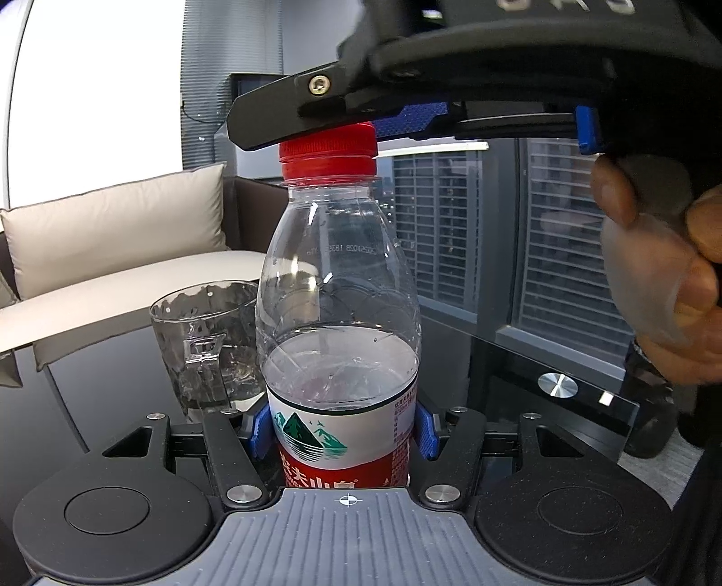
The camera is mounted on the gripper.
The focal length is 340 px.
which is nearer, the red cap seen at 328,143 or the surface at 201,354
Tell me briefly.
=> That's the red cap seen at 328,143.
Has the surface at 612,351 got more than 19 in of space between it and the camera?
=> Yes
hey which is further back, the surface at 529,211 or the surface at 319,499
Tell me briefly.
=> Looks like the surface at 529,211.
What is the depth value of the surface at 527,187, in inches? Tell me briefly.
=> That's 41.6 in.
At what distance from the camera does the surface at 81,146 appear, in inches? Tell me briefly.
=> It's 41.2 in away.
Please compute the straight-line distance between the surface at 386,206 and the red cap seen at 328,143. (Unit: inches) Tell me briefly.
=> About 59.3 in, straight-line.
